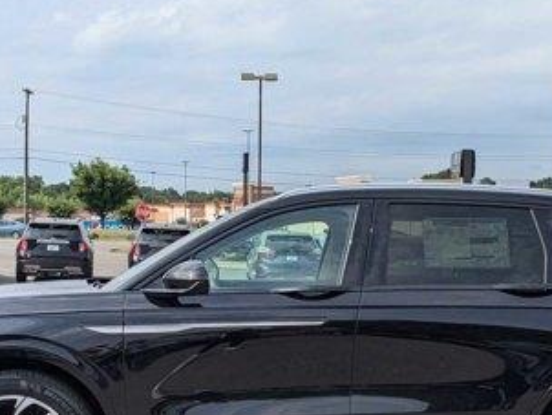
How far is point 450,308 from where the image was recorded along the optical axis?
511 centimetres

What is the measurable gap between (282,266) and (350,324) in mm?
461

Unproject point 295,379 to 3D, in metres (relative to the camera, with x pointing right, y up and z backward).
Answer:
(0.09, -0.83, -5.04)

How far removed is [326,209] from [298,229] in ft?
0.56

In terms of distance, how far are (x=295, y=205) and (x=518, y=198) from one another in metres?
1.15

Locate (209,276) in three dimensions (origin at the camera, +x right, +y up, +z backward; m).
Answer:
(-0.32, -0.34, -5.11)

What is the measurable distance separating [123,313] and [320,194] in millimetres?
1135

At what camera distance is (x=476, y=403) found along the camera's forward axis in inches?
200

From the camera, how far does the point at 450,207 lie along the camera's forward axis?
530cm

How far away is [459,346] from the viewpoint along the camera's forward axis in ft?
16.7

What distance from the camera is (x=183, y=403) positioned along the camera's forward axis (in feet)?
16.5

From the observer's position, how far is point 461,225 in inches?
208

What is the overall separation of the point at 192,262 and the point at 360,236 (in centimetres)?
84

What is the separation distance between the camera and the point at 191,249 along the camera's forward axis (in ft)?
17.1

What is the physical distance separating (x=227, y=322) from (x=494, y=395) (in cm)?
136

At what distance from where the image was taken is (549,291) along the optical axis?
519cm

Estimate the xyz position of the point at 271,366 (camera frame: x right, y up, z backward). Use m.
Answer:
(-0.02, -0.76, -5.03)

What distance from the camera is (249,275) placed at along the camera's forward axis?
5.18 m
